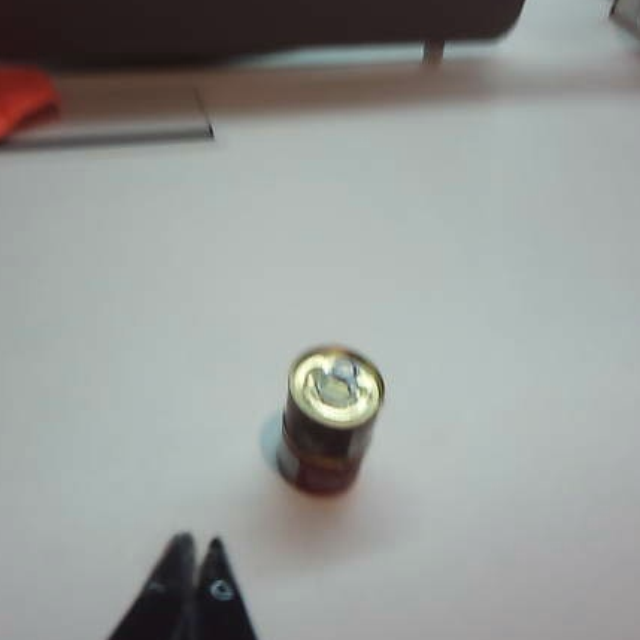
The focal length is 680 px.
The can located at 336,387 is located 284 millimetres from the end effector's fingertips.
